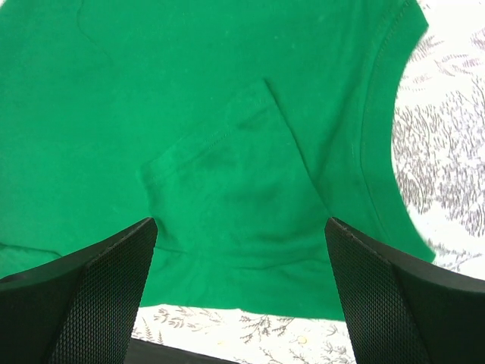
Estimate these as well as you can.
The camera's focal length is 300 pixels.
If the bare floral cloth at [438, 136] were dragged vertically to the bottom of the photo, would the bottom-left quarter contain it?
no
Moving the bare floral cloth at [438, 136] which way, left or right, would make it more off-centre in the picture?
right
